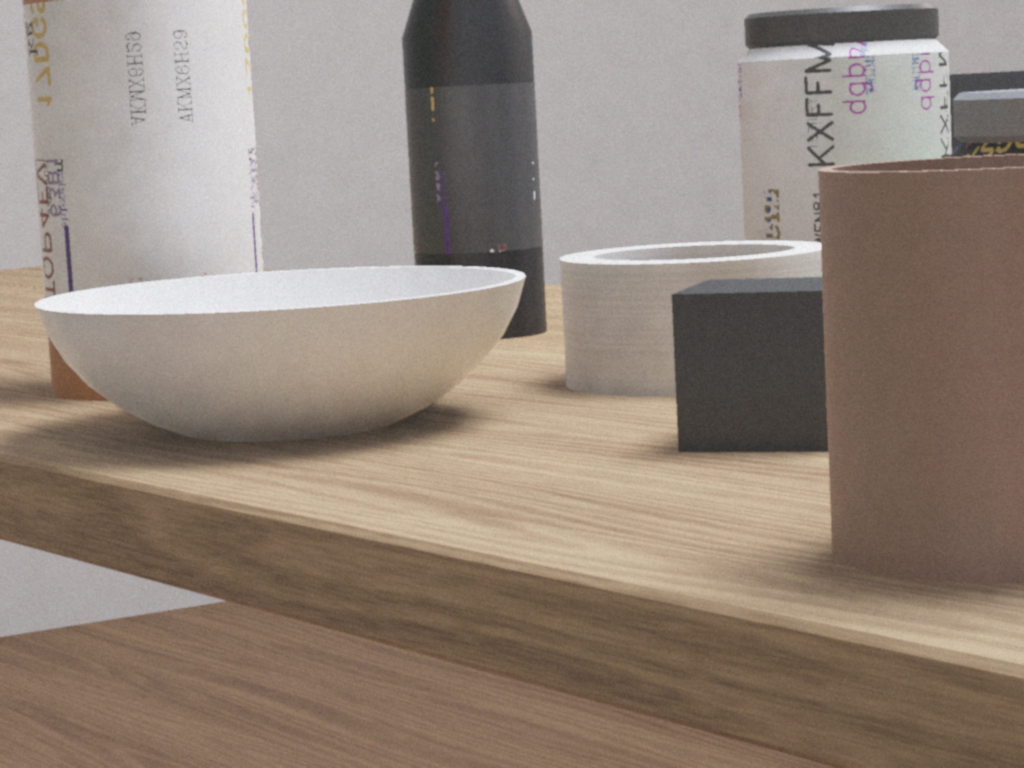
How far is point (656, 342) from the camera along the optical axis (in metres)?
0.86

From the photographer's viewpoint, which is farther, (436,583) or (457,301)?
(457,301)

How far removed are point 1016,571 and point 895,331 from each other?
58mm

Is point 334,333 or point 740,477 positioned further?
point 334,333

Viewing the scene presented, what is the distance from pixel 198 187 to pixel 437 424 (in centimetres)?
17.1

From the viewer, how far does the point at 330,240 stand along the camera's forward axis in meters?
4.21

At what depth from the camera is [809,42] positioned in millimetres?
980

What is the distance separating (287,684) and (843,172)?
3087 millimetres

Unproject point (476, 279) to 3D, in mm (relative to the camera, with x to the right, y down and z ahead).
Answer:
(-13, -38, 872)

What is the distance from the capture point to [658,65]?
177.57 inches

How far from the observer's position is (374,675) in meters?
3.58

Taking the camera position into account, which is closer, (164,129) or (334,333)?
(334,333)

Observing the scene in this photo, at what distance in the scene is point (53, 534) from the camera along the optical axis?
77.3cm

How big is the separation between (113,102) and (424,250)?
8.42 inches

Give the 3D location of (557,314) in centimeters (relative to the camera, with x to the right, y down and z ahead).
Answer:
(2.3, -3.5, 119.1)

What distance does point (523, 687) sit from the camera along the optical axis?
3.46 metres

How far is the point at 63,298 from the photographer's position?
2.776ft
